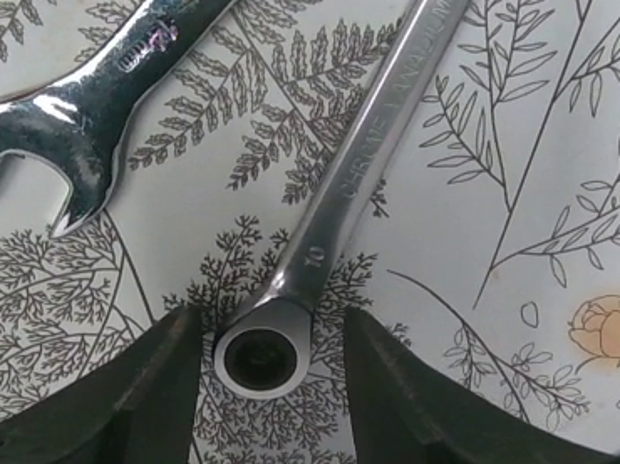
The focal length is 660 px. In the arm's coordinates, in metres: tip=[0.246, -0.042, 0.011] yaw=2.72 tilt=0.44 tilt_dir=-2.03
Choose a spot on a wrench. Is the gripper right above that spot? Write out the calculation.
Wrench: pixel (262, 352)
Spot straight below the gripper: (270, 321)
Gap right in the picture ≈ -0.002 m
Gap up in the picture ≈ -0.004 m
Picture right, in the arm's axes = (cos(yaw), sin(yaw)) = (cos(2.72), sin(2.72)) = (-0.912, 0.409)
Picture up, in the arm's axes = (-sin(yaw), cos(yaw)) = (-0.409, -0.912)
Move = gap right × picture right + gap up × picture up = -0.002 × (-0.912, 0.409) + (-0.004) × (-0.409, -0.912) = (0.003, 0.003) m
New position = tip + move = (0.246, -0.042) + (0.003, 0.003) = (0.249, -0.039) m
Length of the move = √(0.003² + 0.003²) = 0.004 m
Lined up (within 0.02 m)? 0.004 < 0.02, so yes
